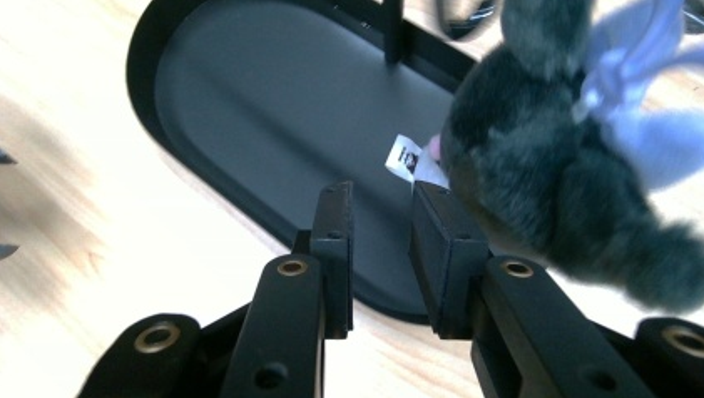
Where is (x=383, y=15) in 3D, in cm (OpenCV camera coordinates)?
(1.9, -11.1, 22.0)

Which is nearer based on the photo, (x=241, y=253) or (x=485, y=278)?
(x=485, y=278)

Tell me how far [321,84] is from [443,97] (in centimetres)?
8.3

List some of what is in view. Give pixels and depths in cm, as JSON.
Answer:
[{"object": "black tray", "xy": [249, 99], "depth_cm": 25.3}]

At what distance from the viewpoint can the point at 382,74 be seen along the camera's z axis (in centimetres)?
24.6

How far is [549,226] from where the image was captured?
0.411 ft

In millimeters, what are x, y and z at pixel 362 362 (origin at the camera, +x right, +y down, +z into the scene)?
(6, 98, 218)

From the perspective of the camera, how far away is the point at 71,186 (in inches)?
10.16

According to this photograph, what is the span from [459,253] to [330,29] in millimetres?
225

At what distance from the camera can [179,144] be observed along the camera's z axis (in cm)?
25.3

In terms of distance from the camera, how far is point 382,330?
22.0cm

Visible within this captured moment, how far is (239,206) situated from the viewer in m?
0.23

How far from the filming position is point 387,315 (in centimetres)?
21.3

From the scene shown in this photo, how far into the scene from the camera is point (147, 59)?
0.823 ft

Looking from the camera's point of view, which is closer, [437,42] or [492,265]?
[492,265]

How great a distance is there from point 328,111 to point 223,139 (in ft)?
0.25

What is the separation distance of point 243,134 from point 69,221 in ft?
0.45
